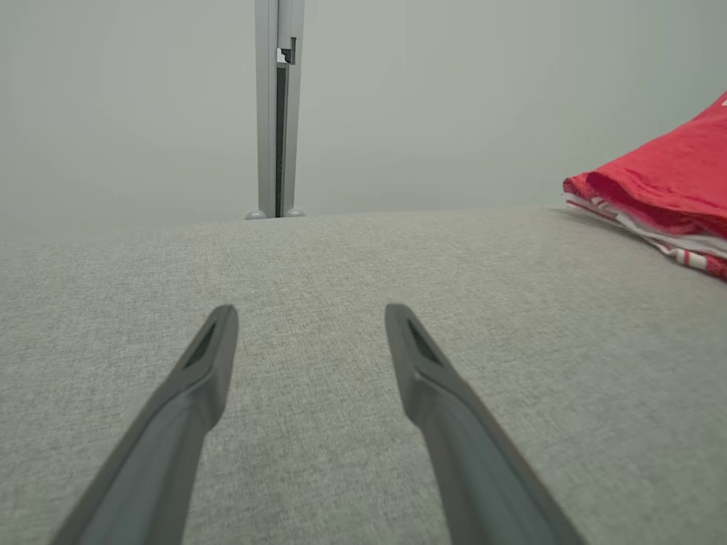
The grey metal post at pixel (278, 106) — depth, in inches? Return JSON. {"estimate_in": 23.6}
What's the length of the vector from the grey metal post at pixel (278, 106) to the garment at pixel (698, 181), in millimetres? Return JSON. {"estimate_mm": 538}
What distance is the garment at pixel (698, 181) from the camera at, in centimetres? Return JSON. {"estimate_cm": 37.2}
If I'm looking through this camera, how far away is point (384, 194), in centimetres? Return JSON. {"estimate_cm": 73.7}
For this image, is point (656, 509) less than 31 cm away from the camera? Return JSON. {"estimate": true}
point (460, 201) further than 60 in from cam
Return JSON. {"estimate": false}
